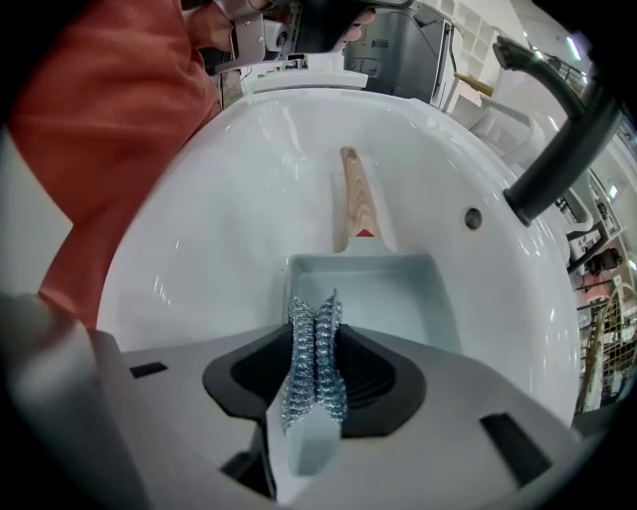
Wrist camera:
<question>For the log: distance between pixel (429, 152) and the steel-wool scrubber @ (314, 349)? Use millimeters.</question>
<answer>roughly 240 mm</answer>
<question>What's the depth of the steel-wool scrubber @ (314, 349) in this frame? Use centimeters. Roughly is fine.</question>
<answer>roughly 9 cm</answer>
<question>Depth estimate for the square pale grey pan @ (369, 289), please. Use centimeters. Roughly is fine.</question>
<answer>roughly 16 cm</answer>
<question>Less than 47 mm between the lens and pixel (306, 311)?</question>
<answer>no</answer>
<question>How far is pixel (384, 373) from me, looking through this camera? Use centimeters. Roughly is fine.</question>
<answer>roughly 5 cm</answer>
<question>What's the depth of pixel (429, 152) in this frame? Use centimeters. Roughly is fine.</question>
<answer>roughly 14 cm</answer>
